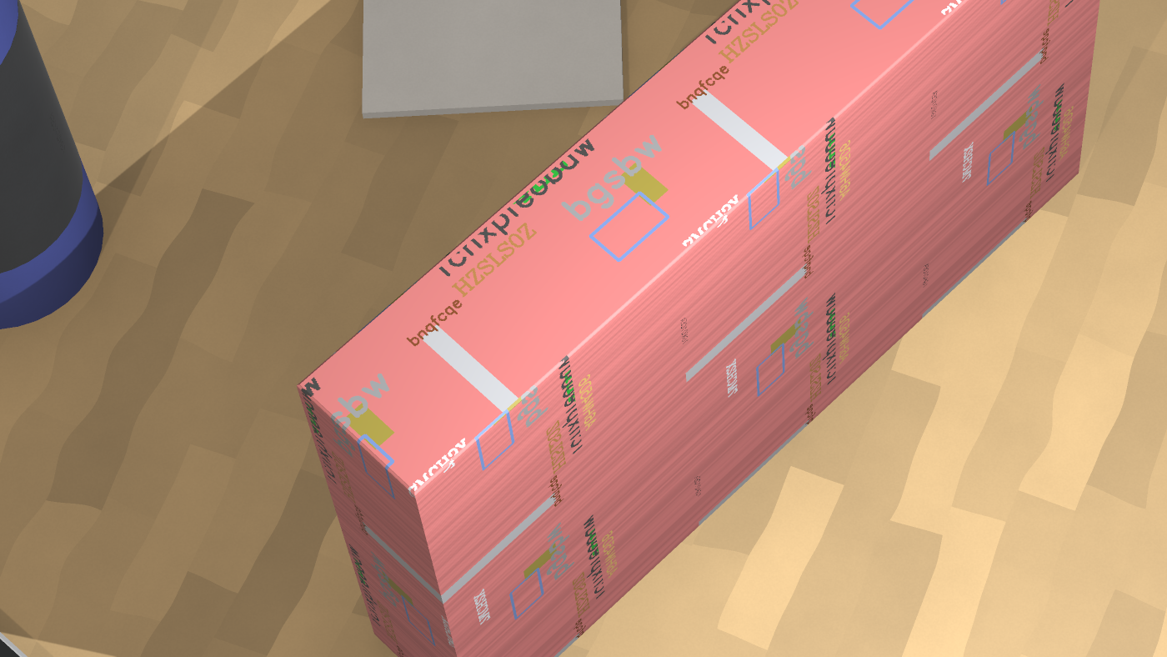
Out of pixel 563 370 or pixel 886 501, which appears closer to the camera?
pixel 563 370

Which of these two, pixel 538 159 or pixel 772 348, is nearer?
pixel 772 348

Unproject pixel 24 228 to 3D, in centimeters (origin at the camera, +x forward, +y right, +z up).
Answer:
(120.3, -20.0, 3.6)

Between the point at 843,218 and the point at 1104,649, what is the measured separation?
0.185 metres

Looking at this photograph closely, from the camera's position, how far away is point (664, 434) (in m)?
1.113

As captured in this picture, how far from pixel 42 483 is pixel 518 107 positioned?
23.0cm

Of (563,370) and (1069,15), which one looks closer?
(563,370)

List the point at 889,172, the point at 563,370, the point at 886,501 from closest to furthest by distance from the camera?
the point at 563,370
the point at 889,172
the point at 886,501

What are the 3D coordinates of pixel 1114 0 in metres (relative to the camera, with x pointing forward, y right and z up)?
(1.289, 0.204, 0.126)

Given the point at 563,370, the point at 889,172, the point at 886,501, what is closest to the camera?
the point at 563,370

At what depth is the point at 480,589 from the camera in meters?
1.081

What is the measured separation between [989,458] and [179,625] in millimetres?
295

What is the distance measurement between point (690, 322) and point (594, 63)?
244 millimetres

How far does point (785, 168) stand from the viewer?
1.042 m

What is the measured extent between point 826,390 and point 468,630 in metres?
0.180

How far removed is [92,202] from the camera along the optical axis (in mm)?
1254

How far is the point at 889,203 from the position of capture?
112.7 centimetres

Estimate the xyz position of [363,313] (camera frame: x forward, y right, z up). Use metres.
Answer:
(1.247, -0.082, 0.006)

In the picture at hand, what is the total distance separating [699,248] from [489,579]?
13.4cm

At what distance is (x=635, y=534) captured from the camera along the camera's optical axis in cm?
115.4

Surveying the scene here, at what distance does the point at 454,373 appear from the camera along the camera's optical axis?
1.012 m

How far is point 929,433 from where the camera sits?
1.208 metres

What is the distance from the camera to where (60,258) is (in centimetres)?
123.4
